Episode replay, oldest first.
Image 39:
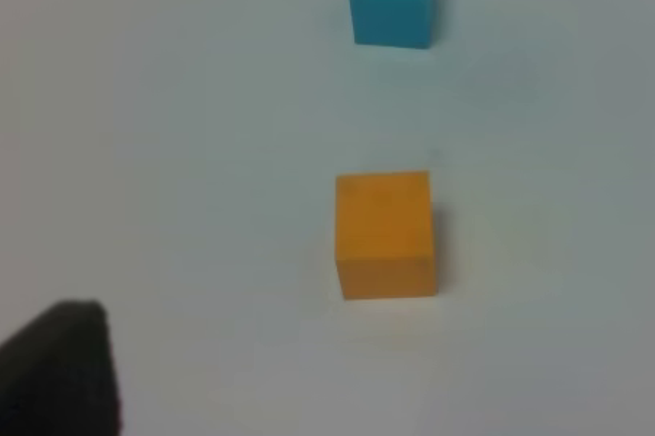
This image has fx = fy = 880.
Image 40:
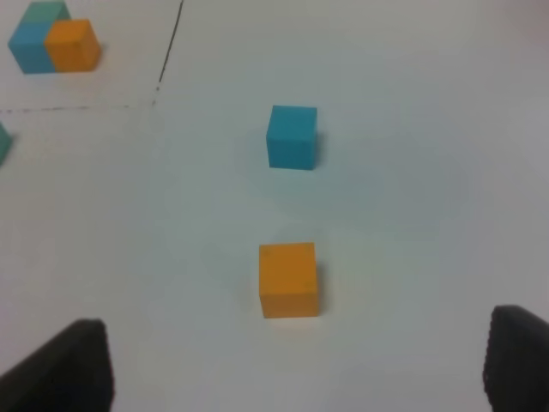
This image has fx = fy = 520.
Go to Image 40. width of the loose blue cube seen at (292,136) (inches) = 1.7
